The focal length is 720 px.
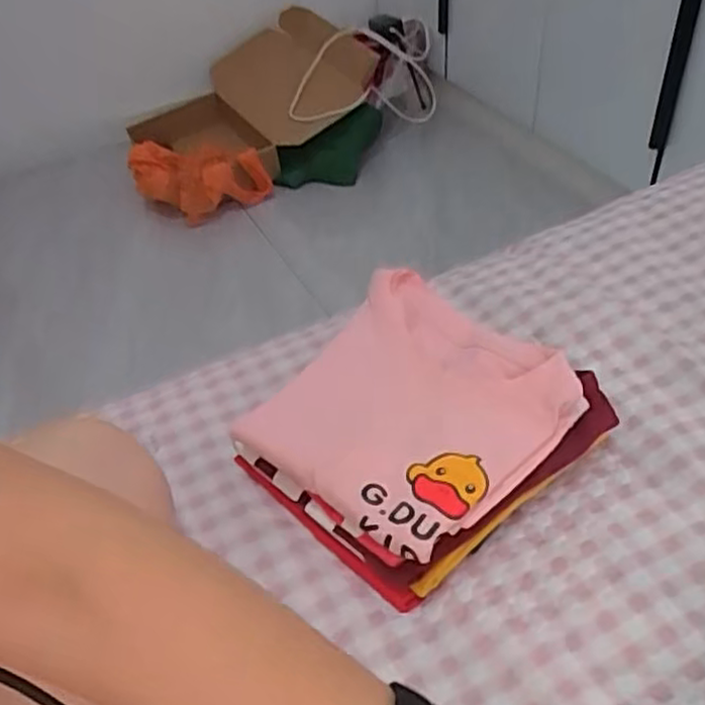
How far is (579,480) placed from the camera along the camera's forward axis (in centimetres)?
54.7

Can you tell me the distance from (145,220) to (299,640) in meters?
1.553

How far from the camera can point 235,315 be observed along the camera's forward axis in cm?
172.7

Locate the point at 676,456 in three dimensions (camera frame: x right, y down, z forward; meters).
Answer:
(0.247, 0.079, 0.551)

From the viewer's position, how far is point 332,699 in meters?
0.274

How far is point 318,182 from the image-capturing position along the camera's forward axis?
1.781 metres

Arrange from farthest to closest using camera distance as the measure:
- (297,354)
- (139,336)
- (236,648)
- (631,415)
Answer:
(139,336), (297,354), (631,415), (236,648)

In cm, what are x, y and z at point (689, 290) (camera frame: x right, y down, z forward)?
(32.1, -5.9, 68.8)

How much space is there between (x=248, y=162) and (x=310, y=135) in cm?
19.1

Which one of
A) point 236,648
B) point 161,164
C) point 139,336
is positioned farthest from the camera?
point 139,336

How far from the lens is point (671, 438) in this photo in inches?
22.08

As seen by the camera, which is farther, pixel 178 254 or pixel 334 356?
pixel 178 254

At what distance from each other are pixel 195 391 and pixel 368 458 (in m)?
0.204

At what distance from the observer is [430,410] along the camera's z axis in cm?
54.1

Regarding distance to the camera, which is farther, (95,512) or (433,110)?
(433,110)

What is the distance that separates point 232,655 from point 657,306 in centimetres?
54.4

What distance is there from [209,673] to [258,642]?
2.0 centimetres

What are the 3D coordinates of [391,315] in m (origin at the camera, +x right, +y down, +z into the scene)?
(0.033, -0.031, 0.608)

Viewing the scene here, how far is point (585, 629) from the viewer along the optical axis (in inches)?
18.05

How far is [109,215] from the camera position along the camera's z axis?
1.711m

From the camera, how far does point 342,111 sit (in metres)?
1.746

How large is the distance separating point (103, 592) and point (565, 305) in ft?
1.699

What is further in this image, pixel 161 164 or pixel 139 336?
pixel 139 336
